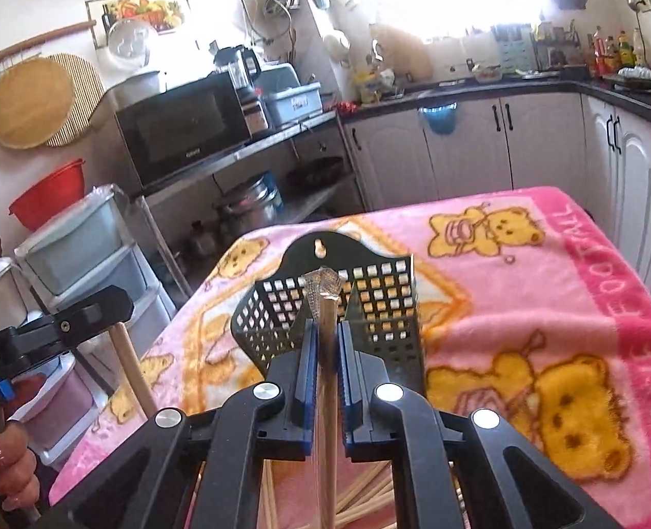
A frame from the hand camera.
Q1. Work out whether point (184, 153) or point (466, 158) is the more distant one.
A1. Point (466, 158), it's more distant.

Q2. Where along the depth axis is point (406, 86), counting from the camera in cm?
A2. Depth: 172.8 cm.

Q3. What distance separates point (240, 90) from the camera in cm?
A3. 109.1 cm.

Q4. Could you check which is nearer to the camera, point (458, 99) or point (547, 405)?
A4. Should be point (547, 405).

Q5. Guess how far point (562, 157) is from the lens. [cm]
A5. 108.7 cm.

